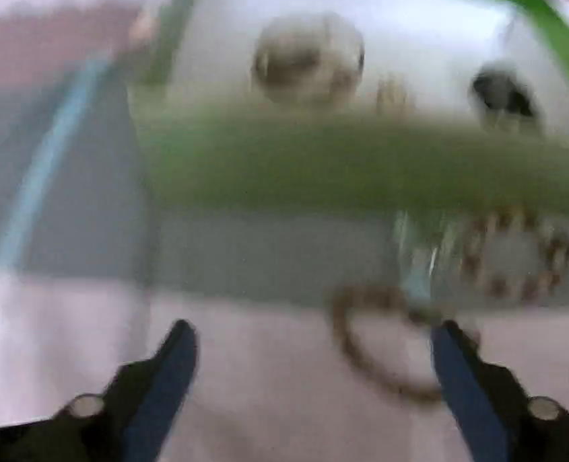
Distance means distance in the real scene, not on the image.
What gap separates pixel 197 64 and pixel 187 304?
5.96 inches

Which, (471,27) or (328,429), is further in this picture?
(471,27)

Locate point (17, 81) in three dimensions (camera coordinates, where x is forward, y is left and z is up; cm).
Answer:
(24.8, 20.2, 10.9)

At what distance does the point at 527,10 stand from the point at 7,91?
42.7 centimetres

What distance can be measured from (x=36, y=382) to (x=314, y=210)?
0.158m

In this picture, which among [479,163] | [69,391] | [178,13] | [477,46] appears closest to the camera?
[69,391]

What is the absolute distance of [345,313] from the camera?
0.596ft

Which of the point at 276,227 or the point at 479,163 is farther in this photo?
the point at 276,227

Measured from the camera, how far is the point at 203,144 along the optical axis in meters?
0.163

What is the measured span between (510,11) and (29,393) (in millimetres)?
434

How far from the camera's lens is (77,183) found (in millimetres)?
206

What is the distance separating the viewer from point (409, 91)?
10.31 inches

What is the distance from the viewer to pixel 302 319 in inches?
7.04

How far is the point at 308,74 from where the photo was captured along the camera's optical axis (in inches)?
8.89

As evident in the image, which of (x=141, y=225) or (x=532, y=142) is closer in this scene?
(x=532, y=142)

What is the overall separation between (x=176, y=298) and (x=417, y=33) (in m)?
0.279

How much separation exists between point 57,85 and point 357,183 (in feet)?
0.710

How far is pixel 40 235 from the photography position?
0.188m

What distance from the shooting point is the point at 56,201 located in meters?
0.200

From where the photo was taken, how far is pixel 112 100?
0.787 feet

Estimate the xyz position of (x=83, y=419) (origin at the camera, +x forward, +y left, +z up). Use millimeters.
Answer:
(71, 41, -38)

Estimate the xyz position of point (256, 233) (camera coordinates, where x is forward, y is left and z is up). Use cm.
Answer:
(19.9, 1.4, -0.1)

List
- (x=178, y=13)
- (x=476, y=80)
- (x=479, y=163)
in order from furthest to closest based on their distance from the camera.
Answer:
(x=476, y=80) > (x=178, y=13) > (x=479, y=163)
